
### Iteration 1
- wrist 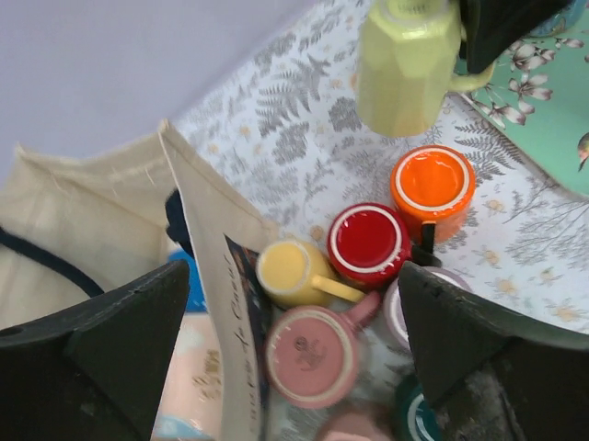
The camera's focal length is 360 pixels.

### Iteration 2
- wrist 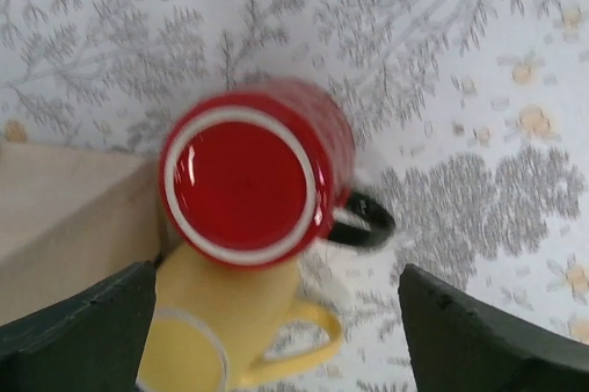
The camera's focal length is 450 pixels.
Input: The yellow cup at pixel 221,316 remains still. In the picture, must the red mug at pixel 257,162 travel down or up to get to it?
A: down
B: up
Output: A
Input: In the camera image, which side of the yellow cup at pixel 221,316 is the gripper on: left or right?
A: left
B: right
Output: B
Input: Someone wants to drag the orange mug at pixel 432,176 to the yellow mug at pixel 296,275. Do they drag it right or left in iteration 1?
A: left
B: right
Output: A
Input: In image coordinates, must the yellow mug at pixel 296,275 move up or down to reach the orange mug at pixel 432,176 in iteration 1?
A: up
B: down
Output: A
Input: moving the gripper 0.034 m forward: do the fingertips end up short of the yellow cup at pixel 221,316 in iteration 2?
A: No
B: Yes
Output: A
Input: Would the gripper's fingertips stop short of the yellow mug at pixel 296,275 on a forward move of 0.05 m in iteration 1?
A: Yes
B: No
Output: A
